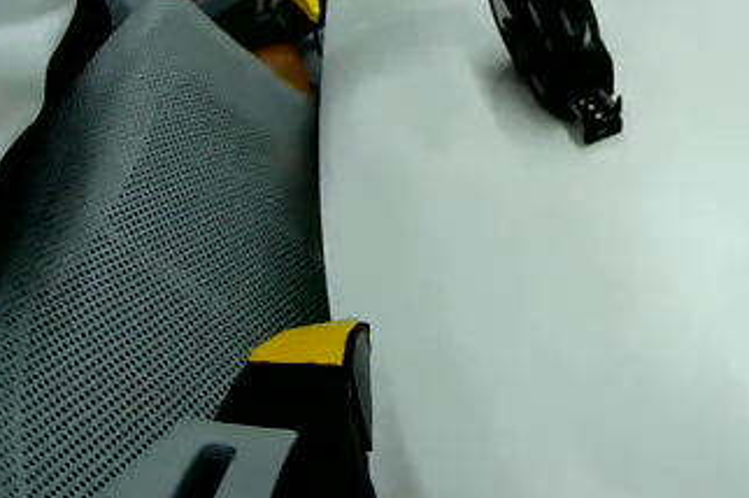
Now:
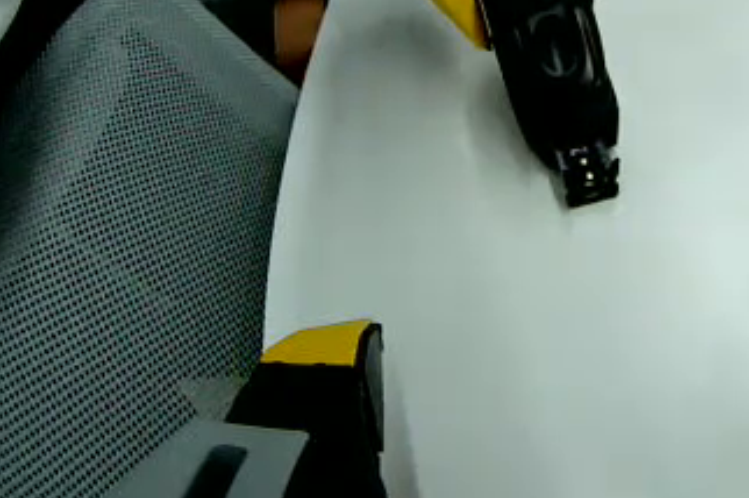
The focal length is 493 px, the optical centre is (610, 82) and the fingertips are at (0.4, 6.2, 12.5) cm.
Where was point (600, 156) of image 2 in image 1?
[604, 100]
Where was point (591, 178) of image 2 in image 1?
[600, 117]
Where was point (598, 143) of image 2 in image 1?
[601, 91]
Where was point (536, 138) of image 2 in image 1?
[549, 96]
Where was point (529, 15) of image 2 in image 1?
out of view
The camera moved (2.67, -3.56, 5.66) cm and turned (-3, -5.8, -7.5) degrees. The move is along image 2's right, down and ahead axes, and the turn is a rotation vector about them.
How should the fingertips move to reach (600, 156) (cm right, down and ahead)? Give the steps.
Same point in image 1: (604, 100)
Lens distortion: small
Corrected for the turn = (604, 100) rotated by (3, 5.8, 7.5) degrees = (653, 77)
Disparity in y = 77 - 156 = -79 px
Pixels from centre = 77 - 82 = -5 px
Depth = (focal length × move down - pixels from centre × move ahead) / disparity = (493 × (-3.56) - (-5) × 5.66) / (-79) = (-1755.08 - (-28.3)) / (-79) = -1726.78 / (-79) = 21.9 cm
Right of the camera = (x - centre x) × depth / focal length = (600 - 610) × 21.9 / 493 = -0.4 cm
Down from the camera = (y - centre y) × depth / focal length = (156 - 82) × 21.9 / 493 = 3.3 cm
From the fingertips = (right, down, depth) - fingertips = (-0.4, 3.3, 21.9) - (0.4, 6.2, 12.5) = (-0.8, -2.9, 9.4) cm
Between the fingers? no
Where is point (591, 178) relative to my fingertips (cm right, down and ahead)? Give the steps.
Same point in image 1: (600, 117)
Lens distortion: small
Corrected for the turn = (600, 117) rotated by (3, 5.8, 7.5) degrees = (647, 93)
Disparity in y = 93 - 178 = -85 px
Pixels from centre = 93 - 82 = 11 px
Depth = (focal length × move down - pixels from centre × move ahead) / disparity = (493 × (-3.56) - 11 × 5.66) / (-85) = (-1755.08 - 62.26) / (-85) = -1817.34 / (-85) = 21.4 cm
Right of the camera = (x - centre x) × depth / focal length = (591 - 610) × 21.4 / 493 = -0.8 cm
Down from the camera = (y - centre y) × depth / focal length = (178 - 82) × 21.4 / 493 = 4.2 cm
From the fingertips = (right, down, depth) - fingertips = (-0.8, 4.2, 21.4) - (0.4, 6.2, 12.5) = (-1.2, -2.0, 8.9) cm
Between the fingers? no
